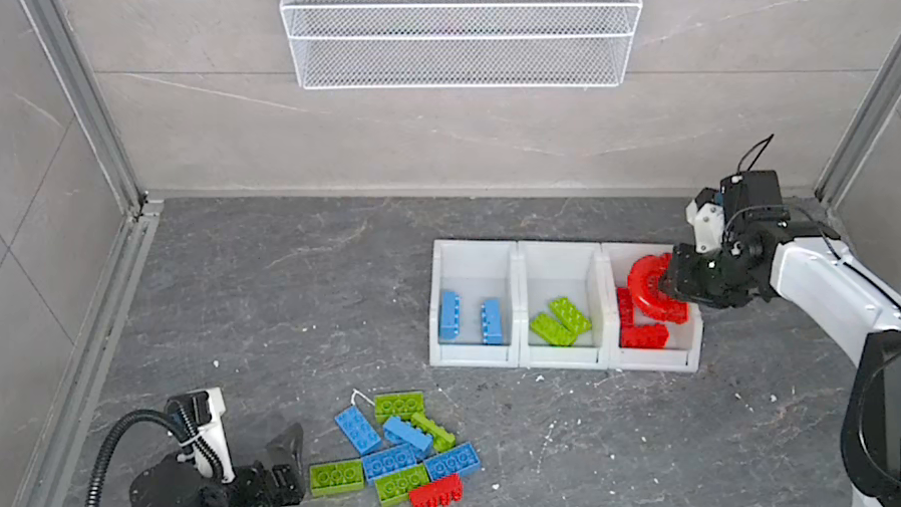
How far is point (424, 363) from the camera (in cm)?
101.2
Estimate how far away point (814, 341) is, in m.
1.057
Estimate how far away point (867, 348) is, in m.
0.553
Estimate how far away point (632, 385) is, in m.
1.005
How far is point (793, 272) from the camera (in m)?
0.696
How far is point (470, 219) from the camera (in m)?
1.198
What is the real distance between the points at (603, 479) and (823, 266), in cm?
39.7
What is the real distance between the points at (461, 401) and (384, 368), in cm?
11.6
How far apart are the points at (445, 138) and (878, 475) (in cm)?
80.6
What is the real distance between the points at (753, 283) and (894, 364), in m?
0.288
